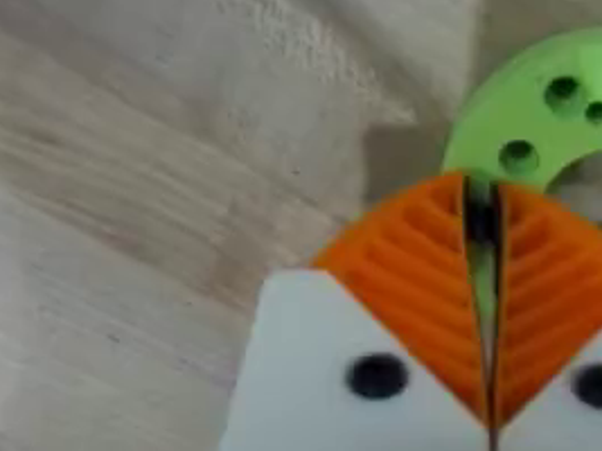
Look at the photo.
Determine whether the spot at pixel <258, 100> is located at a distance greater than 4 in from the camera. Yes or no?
Yes
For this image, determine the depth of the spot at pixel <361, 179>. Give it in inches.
8.8
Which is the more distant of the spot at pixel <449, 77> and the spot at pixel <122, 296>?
spot at pixel <122, 296>
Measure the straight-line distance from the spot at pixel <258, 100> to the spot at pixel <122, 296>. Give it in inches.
3.0
